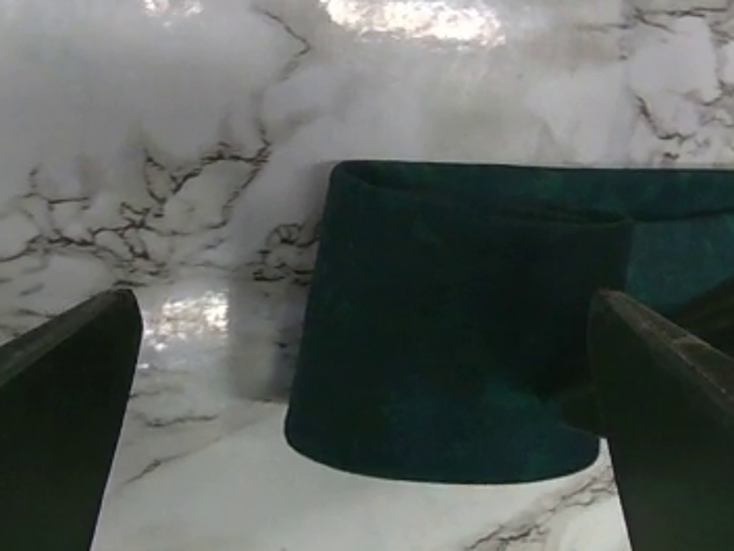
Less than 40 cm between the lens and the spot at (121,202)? Yes
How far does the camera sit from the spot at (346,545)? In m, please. ~0.241 m
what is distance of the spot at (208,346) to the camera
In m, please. ~0.206 m
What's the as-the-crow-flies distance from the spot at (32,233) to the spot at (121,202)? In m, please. ~0.020 m
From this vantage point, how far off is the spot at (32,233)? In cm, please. ~17.9 cm
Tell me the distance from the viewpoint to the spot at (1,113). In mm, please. ~170 mm
